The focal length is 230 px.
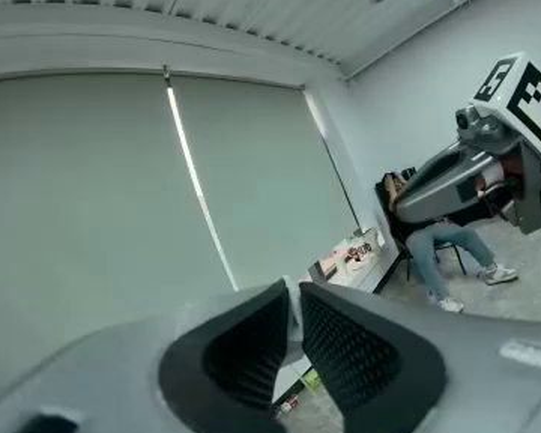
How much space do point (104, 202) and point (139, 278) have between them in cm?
49.5

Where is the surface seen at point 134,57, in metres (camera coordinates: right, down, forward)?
(-1.064, -1.153, 1.324)

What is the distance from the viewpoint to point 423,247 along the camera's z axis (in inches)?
68.77

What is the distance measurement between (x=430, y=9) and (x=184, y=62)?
3.301 meters

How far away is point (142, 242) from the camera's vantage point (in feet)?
4.303

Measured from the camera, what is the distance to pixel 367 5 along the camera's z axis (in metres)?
1.787

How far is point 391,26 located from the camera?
2289 millimetres

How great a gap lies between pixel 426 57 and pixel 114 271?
4.206 meters

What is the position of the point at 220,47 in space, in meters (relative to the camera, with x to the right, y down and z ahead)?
(-0.483, -1.503, 1.676)

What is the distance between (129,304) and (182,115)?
1.374 metres

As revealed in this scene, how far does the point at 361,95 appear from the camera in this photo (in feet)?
10.387

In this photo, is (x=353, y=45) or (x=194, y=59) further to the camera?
(x=353, y=45)

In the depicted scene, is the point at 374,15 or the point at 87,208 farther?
the point at 374,15

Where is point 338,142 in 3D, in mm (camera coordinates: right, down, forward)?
(868, -932, 2677)

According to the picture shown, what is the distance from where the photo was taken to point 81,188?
113.3 cm

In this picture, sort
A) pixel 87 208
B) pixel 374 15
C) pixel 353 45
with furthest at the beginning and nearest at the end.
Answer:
pixel 353 45
pixel 374 15
pixel 87 208

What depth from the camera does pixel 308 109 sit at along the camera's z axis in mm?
2742

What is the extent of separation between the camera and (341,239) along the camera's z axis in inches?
99.32

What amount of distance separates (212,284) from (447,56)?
392.5 cm

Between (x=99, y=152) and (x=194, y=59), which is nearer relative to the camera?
(x=99, y=152)

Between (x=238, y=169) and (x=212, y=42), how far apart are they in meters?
1.151

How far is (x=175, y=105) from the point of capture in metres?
1.582

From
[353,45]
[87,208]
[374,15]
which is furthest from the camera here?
[353,45]
